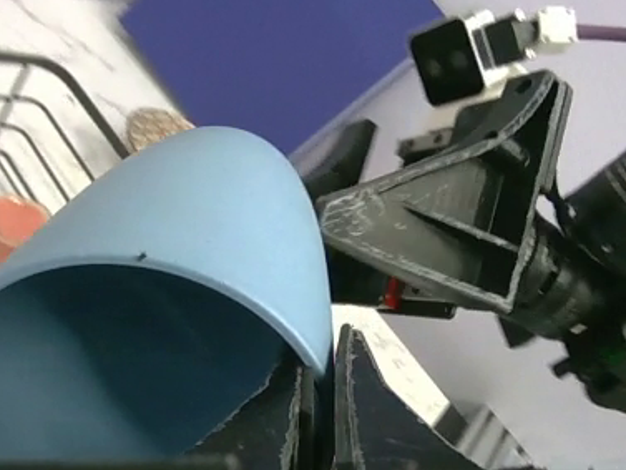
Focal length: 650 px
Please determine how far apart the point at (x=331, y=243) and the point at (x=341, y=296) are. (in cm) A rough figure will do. 11
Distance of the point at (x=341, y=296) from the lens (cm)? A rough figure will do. 32
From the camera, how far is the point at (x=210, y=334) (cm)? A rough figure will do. 19
